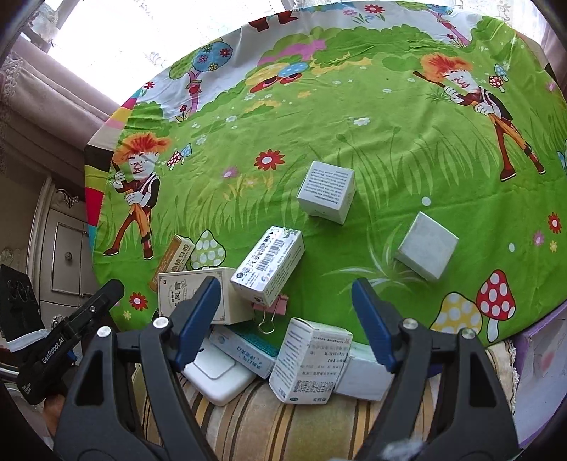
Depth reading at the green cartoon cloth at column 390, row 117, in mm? 228 mm
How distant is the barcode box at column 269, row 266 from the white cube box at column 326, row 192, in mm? 78 mm
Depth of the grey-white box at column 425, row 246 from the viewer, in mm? 147 mm
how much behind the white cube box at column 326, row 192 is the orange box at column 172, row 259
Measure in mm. 50 mm
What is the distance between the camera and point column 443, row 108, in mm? 206 mm
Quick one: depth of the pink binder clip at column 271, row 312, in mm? 188 mm
